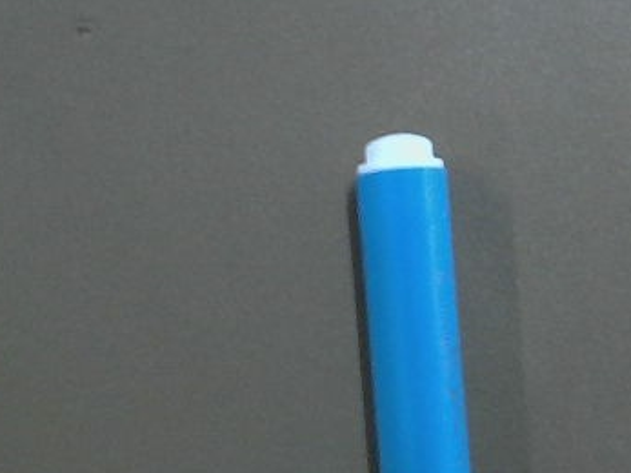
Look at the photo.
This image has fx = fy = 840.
> What's the range from the camera to the spot at pixel x=35, y=193?
Options: 7cm | 25cm | 11cm | 16cm
16cm
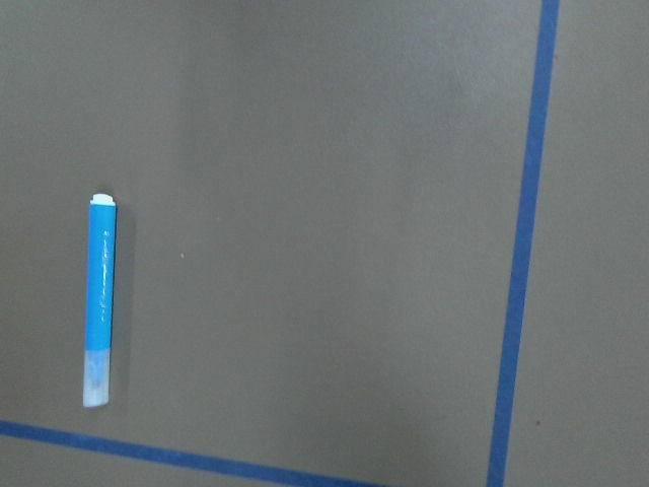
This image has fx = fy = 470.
> What's the range from the camera to the spot at pixel x=196, y=421?
Options: 64cm | 31cm
31cm
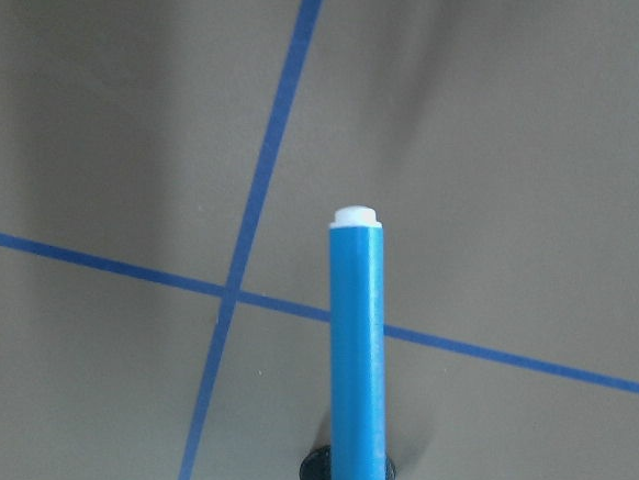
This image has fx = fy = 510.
> What's the range from the camera to the spot at pixel x=199, y=91?
Options: 28cm | 14cm
28cm
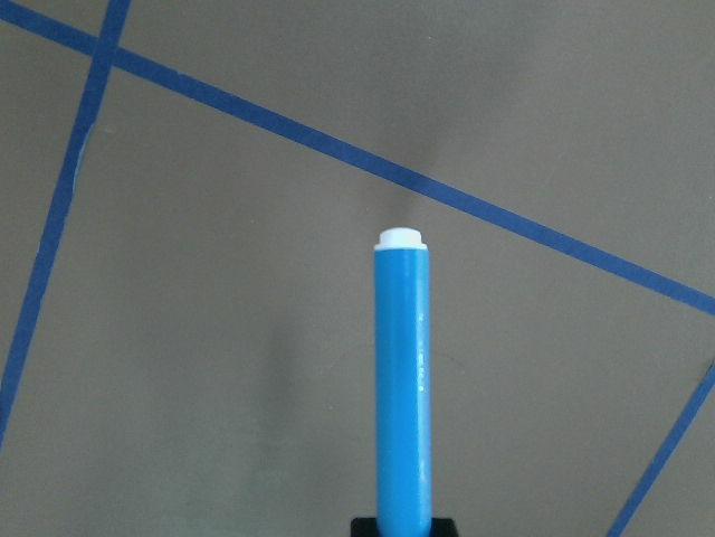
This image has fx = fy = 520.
> What's the range from the camera to the spot at pixel x=552, y=434?
Options: 34cm | 59cm
34cm
